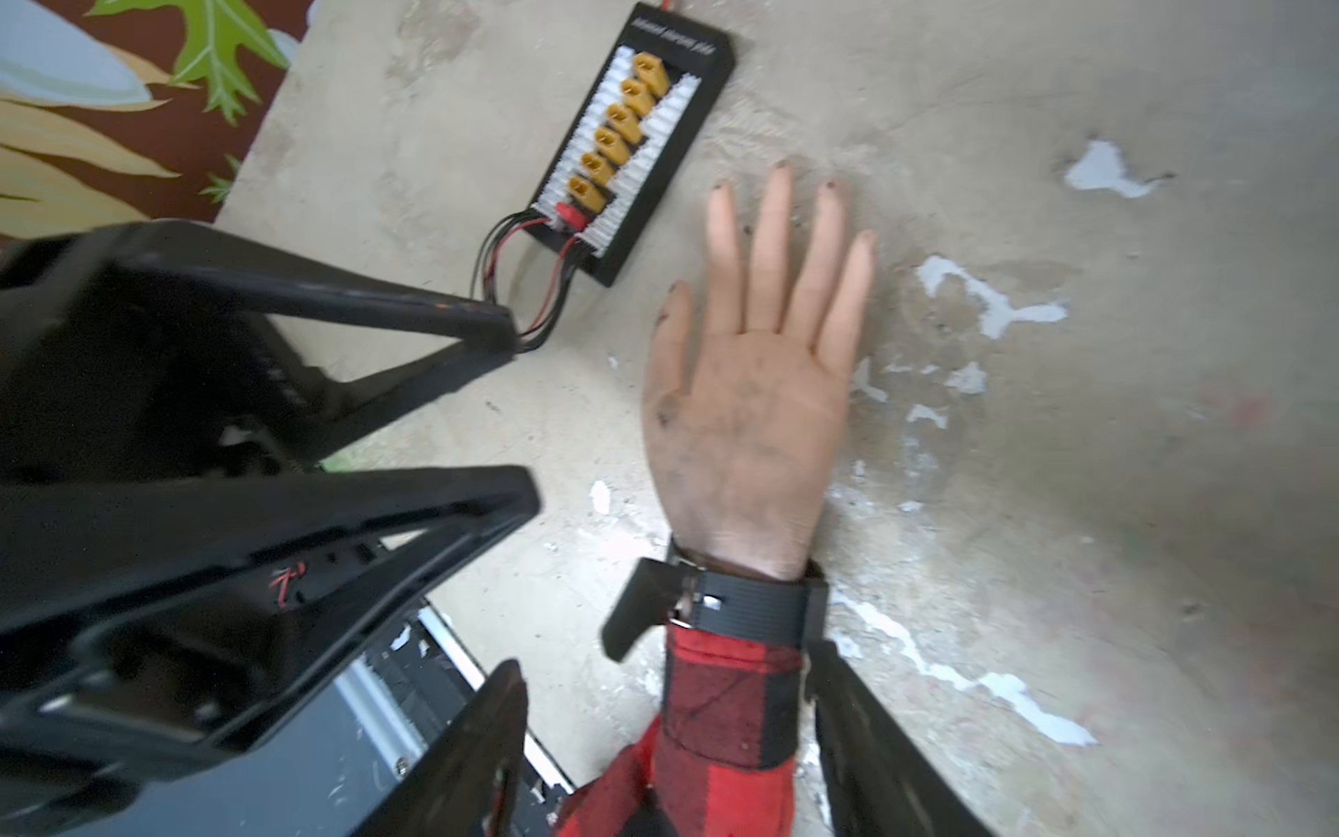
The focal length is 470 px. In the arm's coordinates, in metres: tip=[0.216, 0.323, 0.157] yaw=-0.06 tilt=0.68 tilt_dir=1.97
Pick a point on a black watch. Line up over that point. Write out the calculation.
Black watch: pixel (676, 591)
Where the gripper would land: (749, 591)
Error right in the picture ≈ -0.027 m
Error up in the picture ≈ 0.000 m
Picture right, in the arm's axes = (cos(yaw), sin(yaw)) = (cos(-0.06), sin(-0.06)) = (0.998, -0.060)
Picture up, in the arm's axes = (-sin(yaw), cos(yaw)) = (0.060, 0.998)
Move = error right × picture right + error up × picture up = -0.027 × (0.998, -0.060) + 0.000 × (0.060, 0.998) = (-0.027, 0.002) m
New position = tip + move = (0.216, 0.323) + (-0.027, 0.002) = (0.189, 0.325) m
Distance to move = √((-0.027)² + 0.002²) = 0.027 m
Lined up already (within 0.02 m)? 0.027 ≥ 0.02, so no
